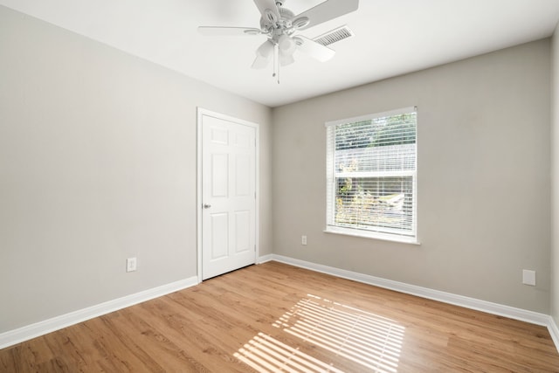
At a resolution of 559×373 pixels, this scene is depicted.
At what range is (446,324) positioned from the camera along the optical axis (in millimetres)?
2264

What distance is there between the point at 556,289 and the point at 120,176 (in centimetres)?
386

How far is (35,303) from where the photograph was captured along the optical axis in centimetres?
207

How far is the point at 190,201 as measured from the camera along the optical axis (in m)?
3.16

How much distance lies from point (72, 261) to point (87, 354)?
30.9 inches

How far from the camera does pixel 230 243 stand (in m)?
3.62

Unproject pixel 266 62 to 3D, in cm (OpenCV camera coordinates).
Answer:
(-10, -100, 211)

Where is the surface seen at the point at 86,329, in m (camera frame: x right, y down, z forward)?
(-1.59, 1.19, 2.17)

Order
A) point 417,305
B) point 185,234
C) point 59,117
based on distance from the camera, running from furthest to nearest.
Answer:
point 185,234
point 417,305
point 59,117

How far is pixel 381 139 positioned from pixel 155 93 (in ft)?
8.63

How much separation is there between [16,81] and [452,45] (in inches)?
143

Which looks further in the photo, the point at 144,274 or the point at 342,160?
the point at 342,160

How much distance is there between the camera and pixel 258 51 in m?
2.01

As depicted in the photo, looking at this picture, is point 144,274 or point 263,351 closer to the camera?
point 263,351

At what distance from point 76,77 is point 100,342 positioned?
2198mm

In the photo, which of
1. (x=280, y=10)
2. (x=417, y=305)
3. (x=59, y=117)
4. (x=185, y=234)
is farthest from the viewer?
(x=185, y=234)

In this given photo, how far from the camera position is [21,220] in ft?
6.60

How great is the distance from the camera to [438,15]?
1.98 metres

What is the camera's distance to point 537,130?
2.28 meters

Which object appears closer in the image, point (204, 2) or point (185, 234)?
point (204, 2)

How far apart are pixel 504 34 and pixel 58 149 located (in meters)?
3.85

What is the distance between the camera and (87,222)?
2.34 m

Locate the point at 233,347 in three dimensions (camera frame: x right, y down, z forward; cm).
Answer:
(-34, 120, 196)
